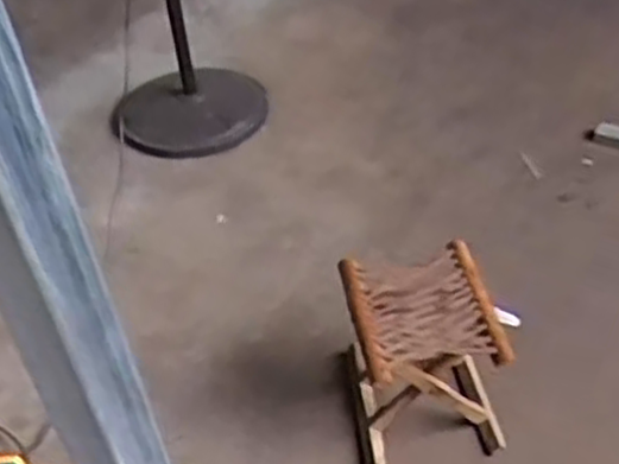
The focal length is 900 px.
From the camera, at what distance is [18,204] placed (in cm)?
35.2

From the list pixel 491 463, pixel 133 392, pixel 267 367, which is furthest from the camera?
pixel 267 367

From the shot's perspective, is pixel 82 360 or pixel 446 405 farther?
pixel 446 405

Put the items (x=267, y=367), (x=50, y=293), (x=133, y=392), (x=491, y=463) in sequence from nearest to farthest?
(x=50, y=293) < (x=133, y=392) < (x=491, y=463) < (x=267, y=367)

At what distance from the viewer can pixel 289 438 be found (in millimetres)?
1661

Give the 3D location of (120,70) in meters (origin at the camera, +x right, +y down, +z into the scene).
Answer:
(-0.523, -0.449, 2.538)

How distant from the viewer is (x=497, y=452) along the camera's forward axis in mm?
1647

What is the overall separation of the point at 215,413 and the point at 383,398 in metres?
0.310

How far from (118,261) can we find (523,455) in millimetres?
995

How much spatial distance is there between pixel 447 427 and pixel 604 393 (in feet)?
1.298

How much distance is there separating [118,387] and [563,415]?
148.8cm

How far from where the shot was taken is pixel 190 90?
8.332ft

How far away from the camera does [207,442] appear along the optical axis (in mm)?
1630

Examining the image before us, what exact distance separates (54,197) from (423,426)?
1.385 meters

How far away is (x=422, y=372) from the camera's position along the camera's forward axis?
61.42 inches

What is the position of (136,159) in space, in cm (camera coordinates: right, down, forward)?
(-47.6, -20.0, 251.5)

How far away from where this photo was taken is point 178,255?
2.115 metres

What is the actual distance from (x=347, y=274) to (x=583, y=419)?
22.59 inches

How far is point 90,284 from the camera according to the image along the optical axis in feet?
1.304

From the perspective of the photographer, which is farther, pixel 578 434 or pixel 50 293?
pixel 578 434

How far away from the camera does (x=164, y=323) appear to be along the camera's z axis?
2.076 m

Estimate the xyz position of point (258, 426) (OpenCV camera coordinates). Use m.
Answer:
(-0.094, 0.362, 1.684)
